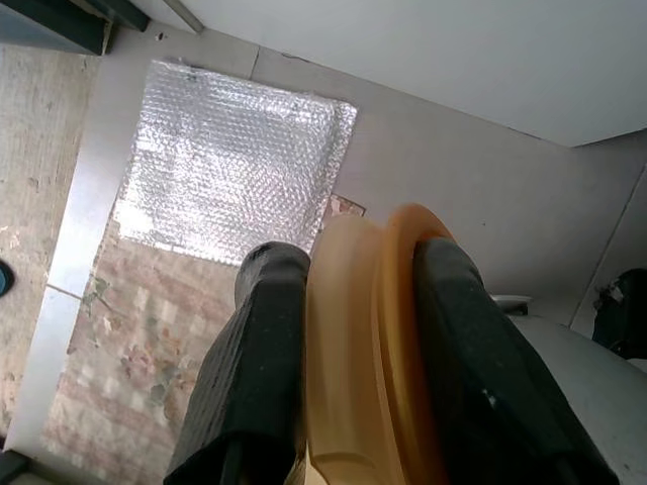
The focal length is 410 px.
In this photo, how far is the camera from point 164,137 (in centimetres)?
64.1

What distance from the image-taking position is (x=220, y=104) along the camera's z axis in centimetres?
62.3

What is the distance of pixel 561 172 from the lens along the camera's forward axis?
599mm

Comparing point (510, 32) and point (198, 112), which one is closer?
point (510, 32)

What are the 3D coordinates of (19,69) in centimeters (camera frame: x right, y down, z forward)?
(-53.5, -29.3, 70.2)

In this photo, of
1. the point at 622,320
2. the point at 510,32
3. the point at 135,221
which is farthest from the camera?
the point at 135,221

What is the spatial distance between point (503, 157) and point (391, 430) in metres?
0.61

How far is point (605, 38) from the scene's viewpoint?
30.6 centimetres

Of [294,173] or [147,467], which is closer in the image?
[294,173]

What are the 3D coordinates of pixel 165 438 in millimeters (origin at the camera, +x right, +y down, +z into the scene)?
(-296, 359, 731)

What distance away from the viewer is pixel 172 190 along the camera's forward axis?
2.136ft

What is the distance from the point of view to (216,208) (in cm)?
64.5

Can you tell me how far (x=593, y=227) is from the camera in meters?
0.60

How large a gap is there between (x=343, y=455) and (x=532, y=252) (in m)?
0.63

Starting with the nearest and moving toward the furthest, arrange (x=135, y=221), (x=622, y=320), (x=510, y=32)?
1. (x=510, y=32)
2. (x=622, y=320)
3. (x=135, y=221)

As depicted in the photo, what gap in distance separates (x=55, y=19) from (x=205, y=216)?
0.32 meters

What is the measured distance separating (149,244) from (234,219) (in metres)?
0.16

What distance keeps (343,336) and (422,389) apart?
1.5cm

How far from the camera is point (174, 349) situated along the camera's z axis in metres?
0.70

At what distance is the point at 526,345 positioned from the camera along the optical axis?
6.2cm

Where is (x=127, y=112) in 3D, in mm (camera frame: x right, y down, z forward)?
(-323, -203, 653)

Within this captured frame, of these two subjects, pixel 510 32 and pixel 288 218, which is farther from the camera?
pixel 288 218

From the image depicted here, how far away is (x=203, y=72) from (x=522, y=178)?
1.651 feet
